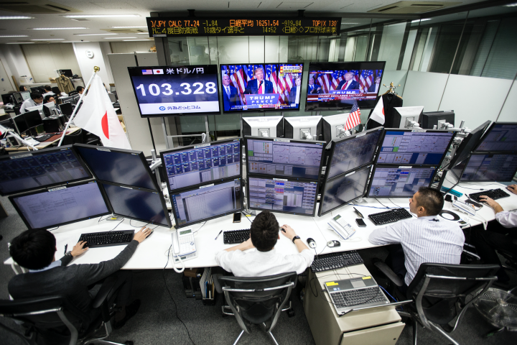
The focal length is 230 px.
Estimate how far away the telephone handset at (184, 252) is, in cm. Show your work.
Opposite edges: (178, 229), (181, 272)
Physical span ~ 33.0 cm
Span in the image = sqrt((181 - 178)**2 + (272 - 229)**2) = 43 px
Distance from the camera = focal length * physical span / span in the image = 230 * 33.0 / 43 = 176.5 cm
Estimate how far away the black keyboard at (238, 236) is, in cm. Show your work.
Opposite edges: (223, 238), (249, 235)
Physical span ~ 22.1 cm
Span in the image = sqrt((249 - 223)**2 + (238 - 235)**2) = 26 px
Distance from the camera = focal length * physical span / span in the image = 230 * 22.1 / 26 = 195.5 cm
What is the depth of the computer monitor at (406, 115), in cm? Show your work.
Opposite edges: (393, 117), (421, 117)
Physical span ~ 32.7 cm
Span in the image = 421 - 393 = 28 px
Distance from the camera = focal length * physical span / span in the image = 230 * 32.7 / 28 = 268.6 cm
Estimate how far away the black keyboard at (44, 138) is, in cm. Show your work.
Opposite edges: (35, 140), (54, 134)
Physical span ~ 38.0 cm
Span in the image = sqrt((54 - 35)**2 + (140 - 134)**2) = 20 px
Distance from the camera = focal length * physical span / span in the image = 230 * 38.0 / 20 = 437.0 cm
